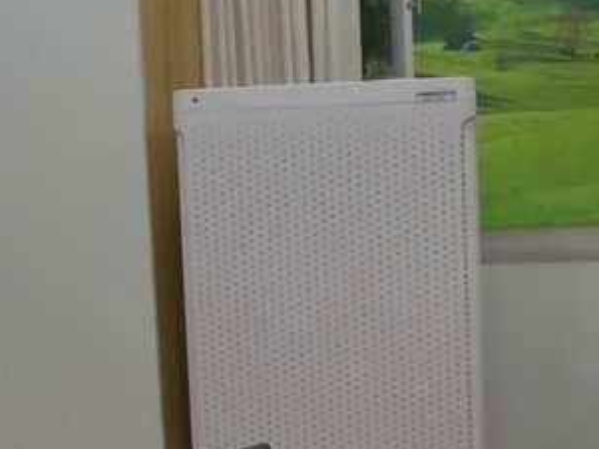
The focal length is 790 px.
Question: the surface at [592, 86] vs the surface at [259, 255], which is further away
A. the surface at [592, 86]
B. the surface at [259, 255]
Answer: A

Question: What's the z-distance of the surface at [468, 189] from the camera?
A. 0.63 m
B. 0.94 m
C. 1.40 m
D. 0.42 m
Answer: C

Question: closer to camera: the surface at [241, 247] or the surface at [456, 52]?
A. the surface at [456, 52]
B. the surface at [241, 247]
Answer: B

Question: The surface at [90, 416] is how far from the camera?
A. 0.68 m
B. 1.61 m
C. 2.48 m
D. 1.04 m
Answer: B

Question: Determine the distance from the surface at [241, 247] to the surface at [140, 374].
A. 0.64 m
B. 0.34 m
Answer: B

Question: How far does the camera sit from the surface at [140, 374]?
A. 1.58 m
B. 4.48 m
C. 2.66 m
D. 0.94 m
Answer: A

Question: Let me check the distance from the surface at [90, 416] to the surface at [456, 52].
A. 0.75 m
B. 2.99 m
C. 1.88 m
D. 1.19 m
Answer: D

